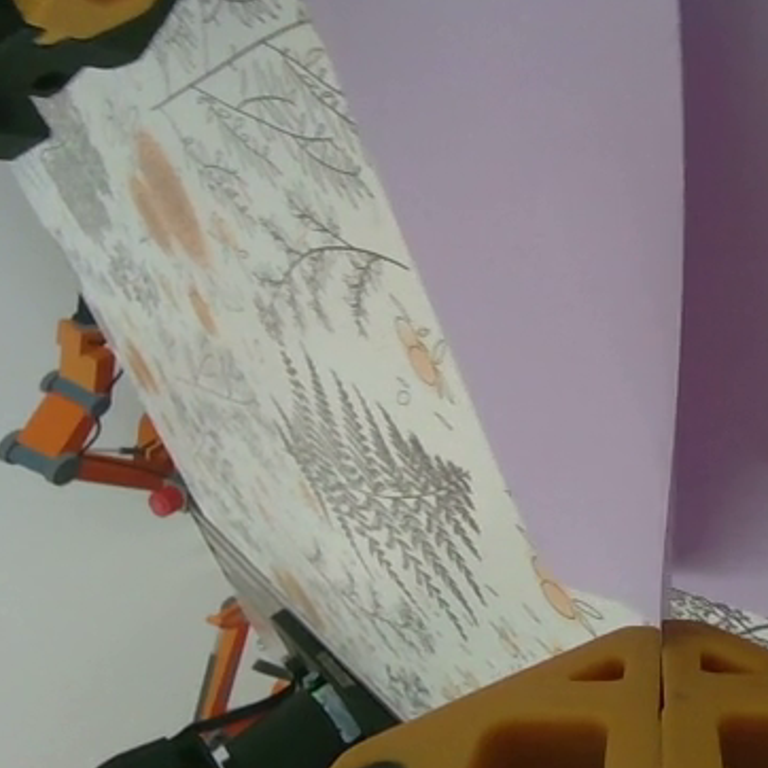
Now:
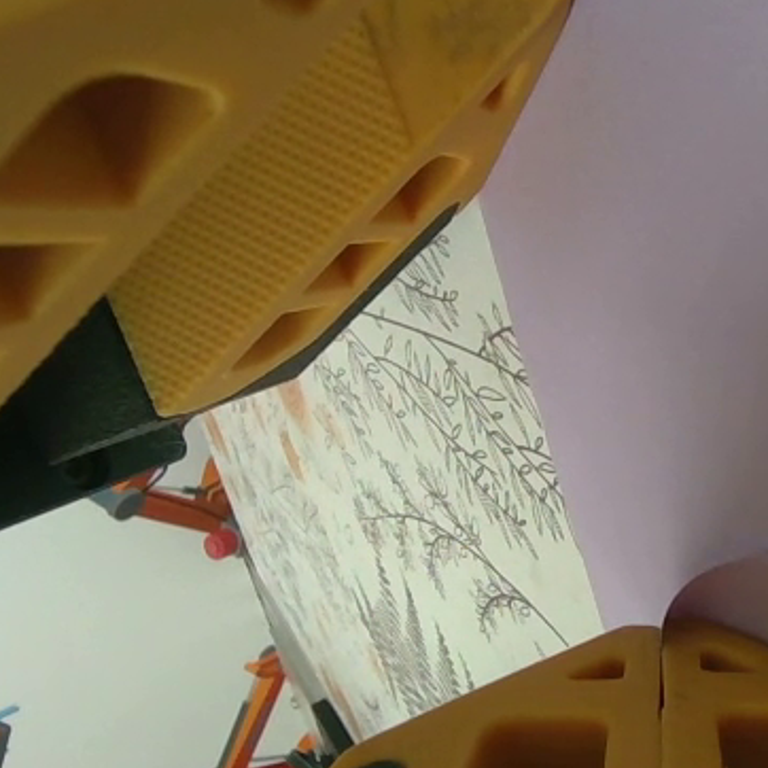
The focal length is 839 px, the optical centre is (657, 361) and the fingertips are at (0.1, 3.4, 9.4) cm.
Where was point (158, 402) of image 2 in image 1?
[21, 5]
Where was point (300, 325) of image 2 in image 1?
out of view
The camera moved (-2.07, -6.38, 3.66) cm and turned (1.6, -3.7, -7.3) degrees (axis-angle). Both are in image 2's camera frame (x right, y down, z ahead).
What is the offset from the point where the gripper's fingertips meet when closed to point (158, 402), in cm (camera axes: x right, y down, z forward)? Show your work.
Same point in image 1: (21, 5)
Lens distortion: small
Corrected for the turn = (21, 5) rotated by (-1.6, 3.7, 7.3) degrees = (154, -23)
Disparity in y = -23 − 402 = -425 px
Pixels from centre = -23 − 361 = -384 px
Depth = (focal length × move down − pixels from centre × move ahead) / disparity = (839 × (-6.38) − (-384) × 3.66) / (-425) = (-5352.82 − (-1405.44)) / (-425) = -3947.38 / (-425) = 9.3 cm
Right of the camera = (x − centre x) × depth / focal length = (158 − 657) × 9.3 / 839 = -5.5 cm
Down from the camera = (y − centre y) × depth / focal length = (402 − 361) × 9.3 / 839 = 0.5 cm
From the fingertips = (right, down, depth) − fingertips = (-5.5, 0.5, 9.3) − (0.1, 3.4, 9.4) = (-5.6, -2.9, -0.1) cm
Between the fingers? no
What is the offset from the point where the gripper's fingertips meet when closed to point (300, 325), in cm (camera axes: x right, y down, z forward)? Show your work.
Same point in image 1: out of view, so can't triangulate
Depth ≈ 9.6 cm
Right of the camera = (x − centre x) × depth / focal length = (300 − 657) × 9.6 / 839 = -4.1 cm
Down from the camera = (y − centre y) × depth / focal length = (325 − 361) × 9.6 / 839 = -0.4 cm
From the fingertips = (right, down, depth) − fingertips = (-4.1, -0.4, 9.6) − (0.1, 3.4, 9.4) = (-4.2, -3.8, 0.2) cm
Between the fingers? no
